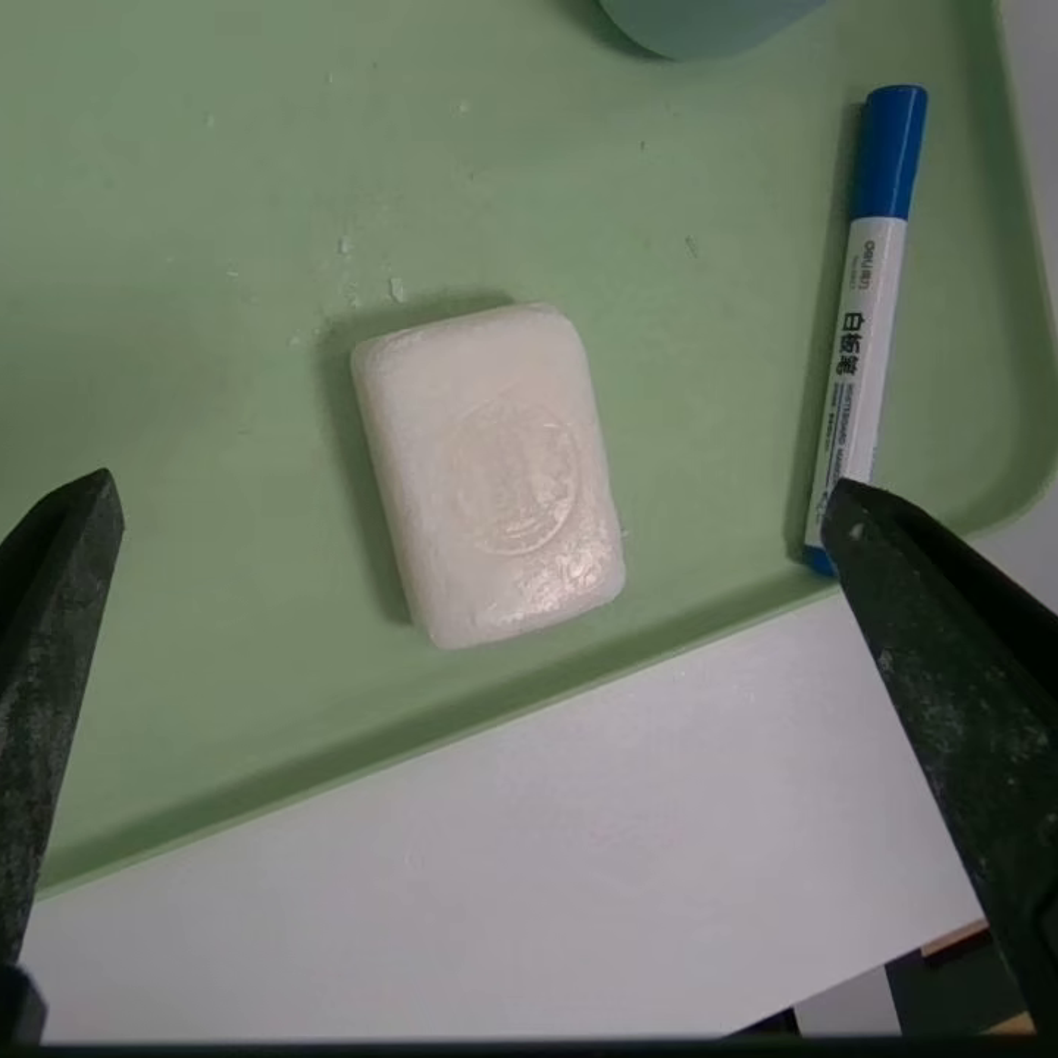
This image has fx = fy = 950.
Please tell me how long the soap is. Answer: 3 inches
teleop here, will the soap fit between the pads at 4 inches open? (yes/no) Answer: yes
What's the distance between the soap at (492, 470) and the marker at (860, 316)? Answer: 5 inches
